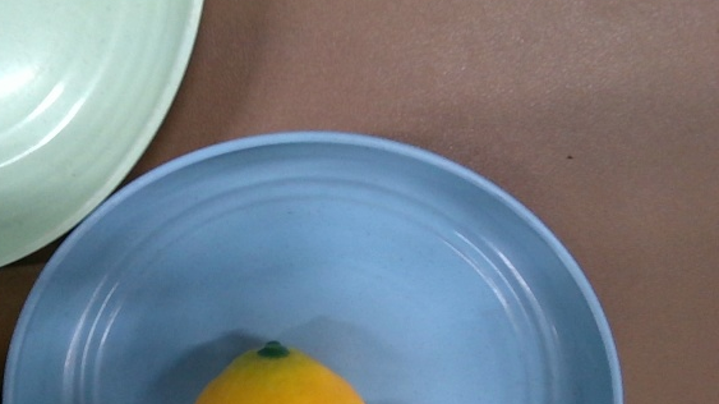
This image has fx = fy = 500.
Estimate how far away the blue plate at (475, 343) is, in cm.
15.1
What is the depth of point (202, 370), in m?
0.17
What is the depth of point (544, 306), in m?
0.16
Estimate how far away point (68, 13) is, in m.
0.14
